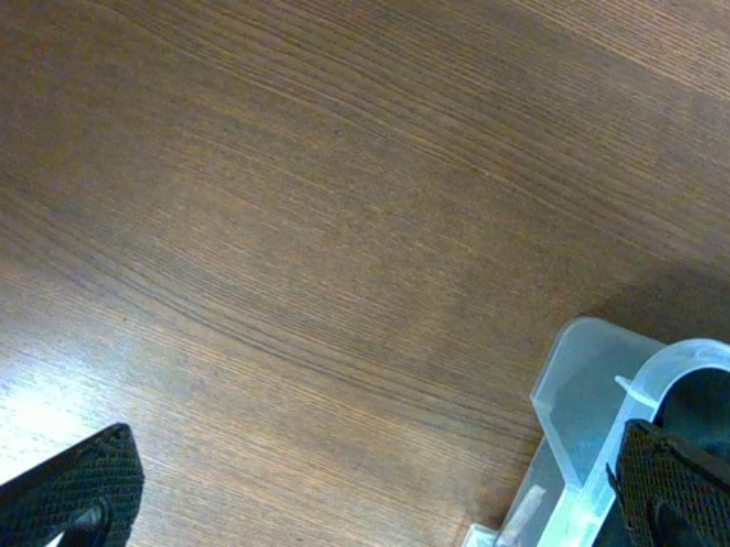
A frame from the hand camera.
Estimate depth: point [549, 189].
Roughly 0.315 m from the viewpoint.
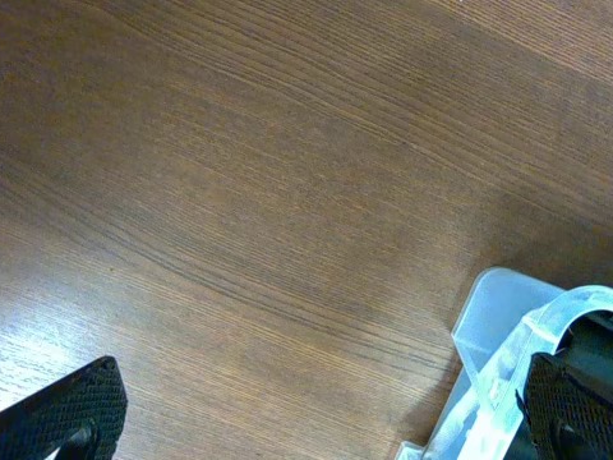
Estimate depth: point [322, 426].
Roughly 0.353 m from the viewpoint.
